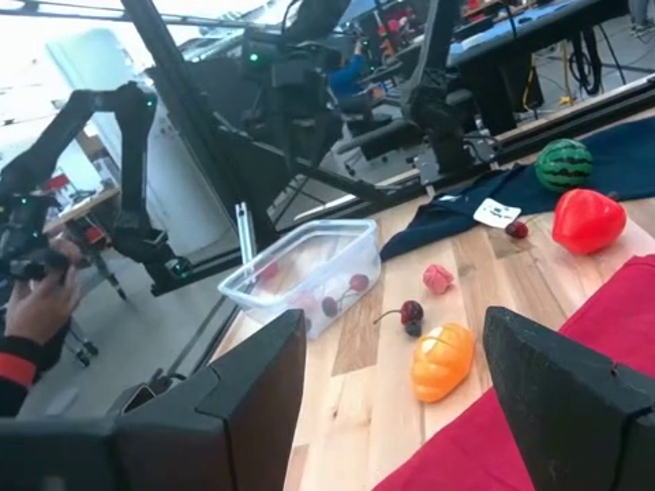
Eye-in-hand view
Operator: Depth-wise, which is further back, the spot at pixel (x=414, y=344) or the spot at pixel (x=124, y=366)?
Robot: The spot at pixel (x=124, y=366), I'd say.
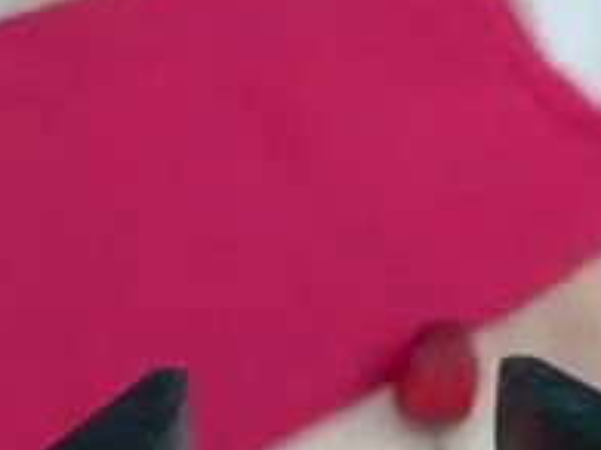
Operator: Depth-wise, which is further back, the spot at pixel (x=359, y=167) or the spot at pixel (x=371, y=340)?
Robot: The spot at pixel (x=359, y=167), I'd say.
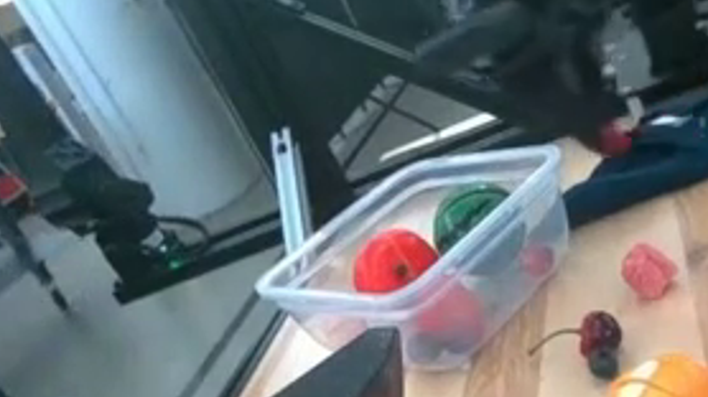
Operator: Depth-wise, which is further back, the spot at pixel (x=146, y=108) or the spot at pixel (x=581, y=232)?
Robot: The spot at pixel (x=146, y=108), I'd say.
